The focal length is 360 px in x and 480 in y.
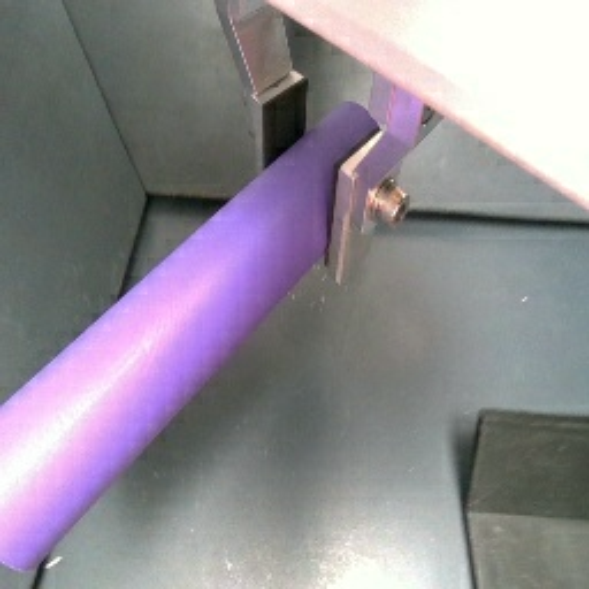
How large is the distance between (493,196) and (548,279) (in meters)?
0.056

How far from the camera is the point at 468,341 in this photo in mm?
223

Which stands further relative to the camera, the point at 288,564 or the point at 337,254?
the point at 288,564

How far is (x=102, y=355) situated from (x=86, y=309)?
4.25 inches

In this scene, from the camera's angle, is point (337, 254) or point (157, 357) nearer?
point (157, 357)

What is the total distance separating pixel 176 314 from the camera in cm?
12.5

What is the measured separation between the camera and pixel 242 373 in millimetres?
214

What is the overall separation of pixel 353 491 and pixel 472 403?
8.1 cm

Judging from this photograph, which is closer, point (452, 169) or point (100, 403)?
point (100, 403)

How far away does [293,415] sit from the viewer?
20.4 cm

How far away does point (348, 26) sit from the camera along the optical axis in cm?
6.6

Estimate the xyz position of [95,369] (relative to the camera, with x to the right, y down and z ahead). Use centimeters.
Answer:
(-6.2, 1.8, 11.6)

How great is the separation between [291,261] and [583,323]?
20.8cm

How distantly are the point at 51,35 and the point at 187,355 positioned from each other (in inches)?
8.22

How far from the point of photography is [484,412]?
0.552 ft

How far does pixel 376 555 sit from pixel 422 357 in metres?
0.089

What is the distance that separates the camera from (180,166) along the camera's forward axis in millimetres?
257

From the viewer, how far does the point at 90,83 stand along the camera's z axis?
0.243m

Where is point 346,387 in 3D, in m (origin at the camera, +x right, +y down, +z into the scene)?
(0.034, 0.040, 0.211)

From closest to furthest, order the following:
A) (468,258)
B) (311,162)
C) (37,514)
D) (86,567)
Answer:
(37,514)
(311,162)
(86,567)
(468,258)

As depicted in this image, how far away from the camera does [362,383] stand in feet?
0.697

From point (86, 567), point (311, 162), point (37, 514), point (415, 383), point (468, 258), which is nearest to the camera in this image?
point (37, 514)

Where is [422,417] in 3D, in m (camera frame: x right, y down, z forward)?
(0.077, 0.051, 0.204)
